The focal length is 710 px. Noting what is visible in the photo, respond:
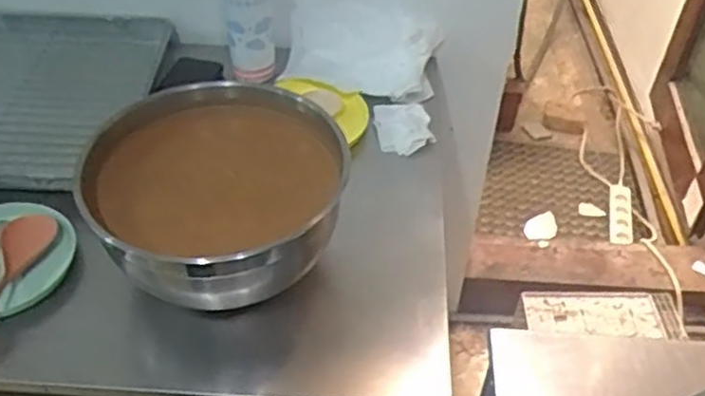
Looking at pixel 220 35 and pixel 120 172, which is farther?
pixel 220 35

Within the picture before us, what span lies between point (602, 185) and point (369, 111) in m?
1.31

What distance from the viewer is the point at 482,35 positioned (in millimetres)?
1294

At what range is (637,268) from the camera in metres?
1.69

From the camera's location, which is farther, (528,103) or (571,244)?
(528,103)

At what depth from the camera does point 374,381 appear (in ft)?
2.58

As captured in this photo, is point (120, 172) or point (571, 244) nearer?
point (120, 172)

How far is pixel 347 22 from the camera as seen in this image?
1.19 meters

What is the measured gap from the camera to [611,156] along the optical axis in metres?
2.28

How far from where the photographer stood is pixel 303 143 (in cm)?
85.7

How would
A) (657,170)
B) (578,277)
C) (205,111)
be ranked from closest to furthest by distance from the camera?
(205,111) → (578,277) → (657,170)

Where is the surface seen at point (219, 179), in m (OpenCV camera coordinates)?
(-0.161, -0.023, 0.866)

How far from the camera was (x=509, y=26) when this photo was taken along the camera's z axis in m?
1.28

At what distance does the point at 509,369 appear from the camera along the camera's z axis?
78.8 cm

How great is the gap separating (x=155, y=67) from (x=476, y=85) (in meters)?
0.58

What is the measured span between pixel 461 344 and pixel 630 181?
0.92m

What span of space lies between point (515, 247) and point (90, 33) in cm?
104.7

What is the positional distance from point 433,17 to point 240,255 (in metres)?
0.70

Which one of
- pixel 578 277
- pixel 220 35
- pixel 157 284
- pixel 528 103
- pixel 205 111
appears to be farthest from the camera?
pixel 528 103

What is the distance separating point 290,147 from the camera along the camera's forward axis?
861 millimetres

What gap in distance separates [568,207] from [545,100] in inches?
19.63

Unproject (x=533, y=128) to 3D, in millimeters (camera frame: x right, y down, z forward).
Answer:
(597, -229, 2356)

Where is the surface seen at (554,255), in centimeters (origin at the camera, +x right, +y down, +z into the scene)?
(48.5, 13.9, 171.9)
